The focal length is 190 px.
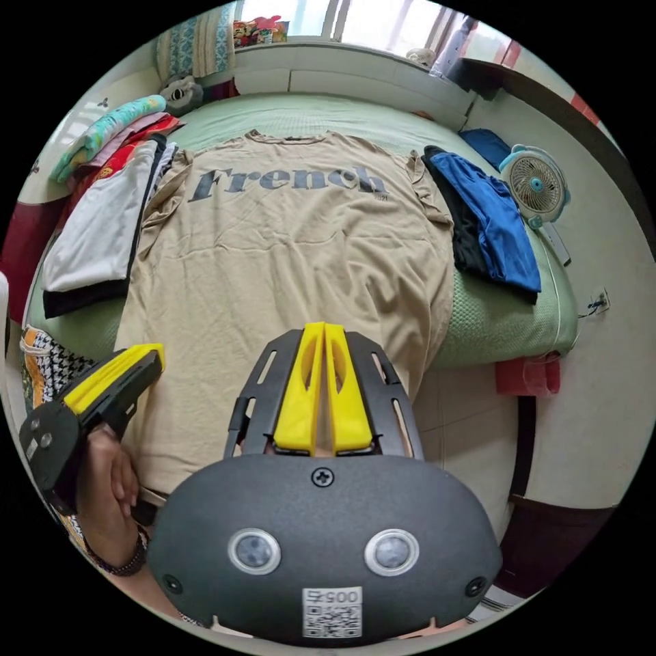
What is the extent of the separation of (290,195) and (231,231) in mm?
136

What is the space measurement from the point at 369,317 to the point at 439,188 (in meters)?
0.396

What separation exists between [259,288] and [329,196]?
235 millimetres

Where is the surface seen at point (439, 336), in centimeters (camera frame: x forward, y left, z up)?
(29.1, -18.2, -0.7)

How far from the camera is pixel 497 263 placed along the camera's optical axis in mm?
252

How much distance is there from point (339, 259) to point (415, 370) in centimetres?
20.4

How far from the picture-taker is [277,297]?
25.2 centimetres

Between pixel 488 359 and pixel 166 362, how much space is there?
607 millimetres

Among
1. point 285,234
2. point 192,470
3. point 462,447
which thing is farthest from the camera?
point 462,447

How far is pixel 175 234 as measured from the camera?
0.262m

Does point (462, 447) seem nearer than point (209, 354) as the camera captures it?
No

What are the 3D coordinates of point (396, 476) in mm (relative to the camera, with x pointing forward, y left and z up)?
(44, -19, -41)

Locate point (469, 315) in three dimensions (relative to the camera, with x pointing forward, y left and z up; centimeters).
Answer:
(29.6, -25.3, 3.1)

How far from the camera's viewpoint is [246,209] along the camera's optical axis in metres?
0.291

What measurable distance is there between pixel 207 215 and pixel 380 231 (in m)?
0.324

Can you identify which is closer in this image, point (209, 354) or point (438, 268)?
point (209, 354)

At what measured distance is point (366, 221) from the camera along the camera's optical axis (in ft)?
1.026

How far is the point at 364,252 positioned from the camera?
28.1cm

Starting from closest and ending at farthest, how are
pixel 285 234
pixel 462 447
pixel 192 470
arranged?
pixel 192 470 < pixel 285 234 < pixel 462 447

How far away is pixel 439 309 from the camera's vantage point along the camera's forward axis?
0.930ft

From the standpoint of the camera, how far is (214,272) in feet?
0.829

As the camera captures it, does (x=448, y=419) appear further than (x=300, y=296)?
Yes

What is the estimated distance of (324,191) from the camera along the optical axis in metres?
0.324
